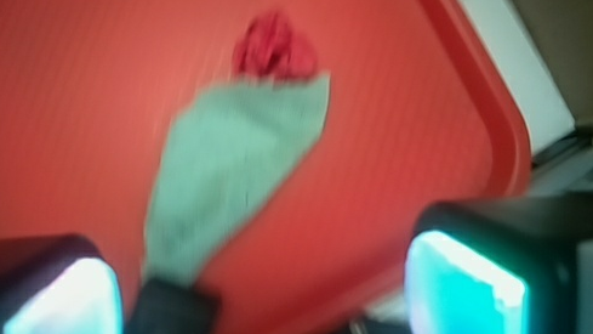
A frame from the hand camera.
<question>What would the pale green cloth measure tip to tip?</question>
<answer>~13.4 cm</answer>
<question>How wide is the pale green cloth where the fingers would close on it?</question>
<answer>~7.6 cm</answer>
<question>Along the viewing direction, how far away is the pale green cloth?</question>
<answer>~25.4 cm</answer>
